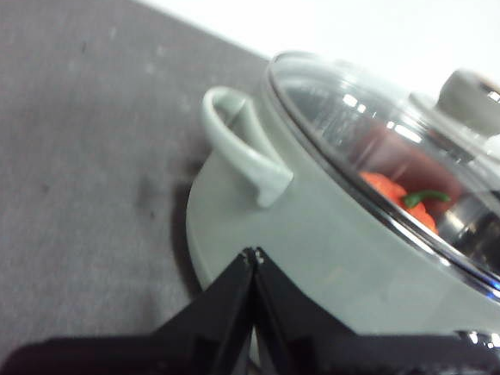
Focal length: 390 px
### which way to nudge the arm for the steamer at (314, 240), left or right
right

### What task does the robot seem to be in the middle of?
Possibly handling a pot or its contents

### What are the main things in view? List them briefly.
Lidded pot, red item with green stem, black gripper, grey surface

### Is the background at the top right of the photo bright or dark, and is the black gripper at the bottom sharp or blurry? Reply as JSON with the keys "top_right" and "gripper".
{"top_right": "bright", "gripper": "blurry"}

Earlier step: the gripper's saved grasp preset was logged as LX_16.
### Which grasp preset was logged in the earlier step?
LX_16

